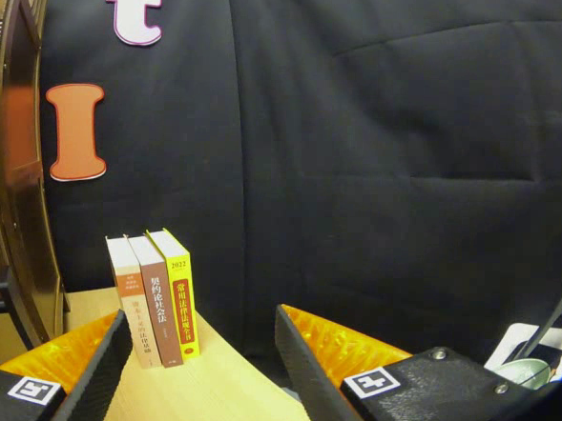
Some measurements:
Q1. Of the two, the spot at (64, 378) and the spot at (213, 224), which one is farther back?
A1. the spot at (213, 224)

Q2. need distance the spot at (213, 224) to the spot at (326, 298)
A2. about 19.9 in

Q3. Which is at a greater distance from the camera, the spot at (299, 274) or the spot at (108, 112)?
A3. the spot at (299, 274)

Q4. i need the depth for the spot at (265, 283)
A4. about 46.4 in

Q5. What's the camera's distance to the spot at (326, 298)?
A5. about 38.5 in

Q6. Give me the depth of the spot at (149, 255).
A6. about 18.8 in

